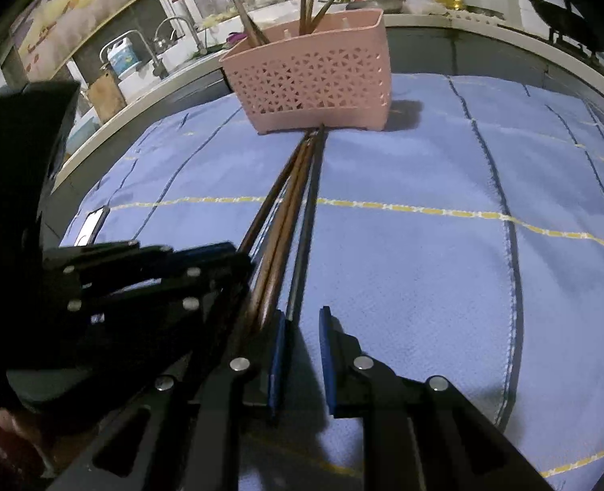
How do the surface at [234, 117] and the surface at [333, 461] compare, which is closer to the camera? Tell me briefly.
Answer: The surface at [333, 461], I think.
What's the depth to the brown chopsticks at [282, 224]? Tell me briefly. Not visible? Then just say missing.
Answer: 0.169 metres.
